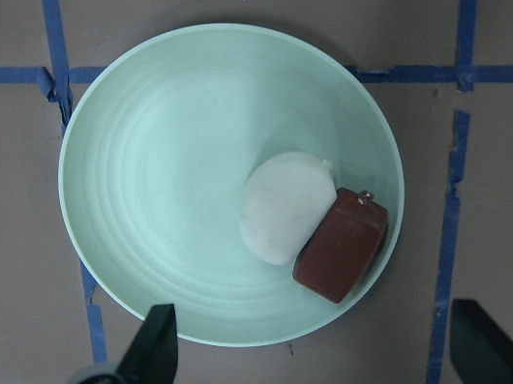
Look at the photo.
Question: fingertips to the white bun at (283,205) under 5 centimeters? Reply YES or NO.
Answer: NO

